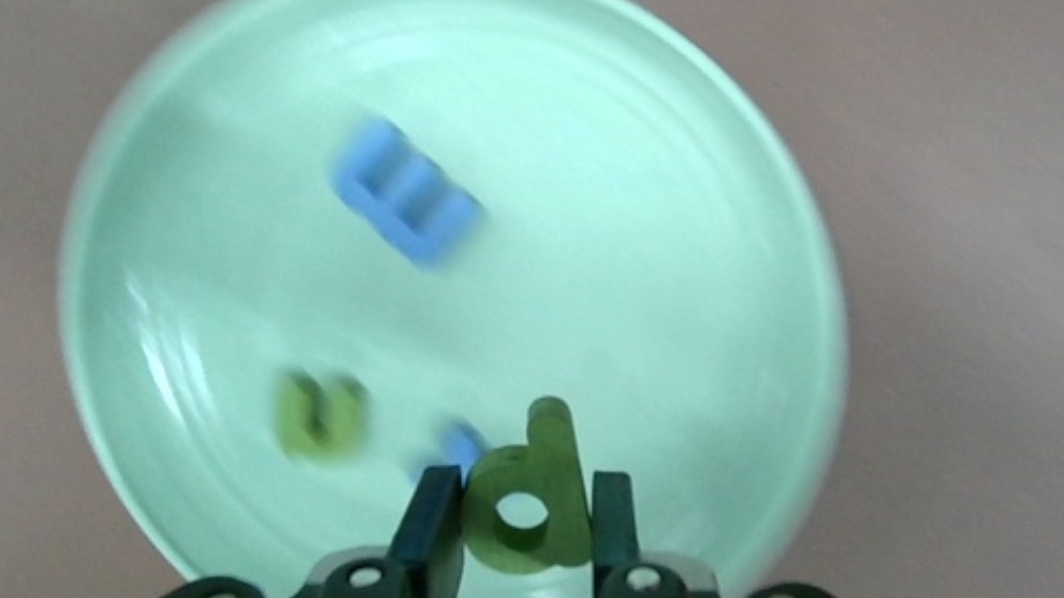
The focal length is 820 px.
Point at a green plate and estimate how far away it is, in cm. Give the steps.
Position in the image: (641, 276)
Edge pixels: (61, 276), (832, 269)
Apparent size = √((832 - 61)² + (276 - 269)²) = 771 px
True size ≈ 19.3 cm
Distance = focal length · true size / apparent size = 820 · 19.3 / 771 = 20.5 cm
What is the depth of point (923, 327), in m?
0.230
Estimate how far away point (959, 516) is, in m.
0.241
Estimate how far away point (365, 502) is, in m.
0.242
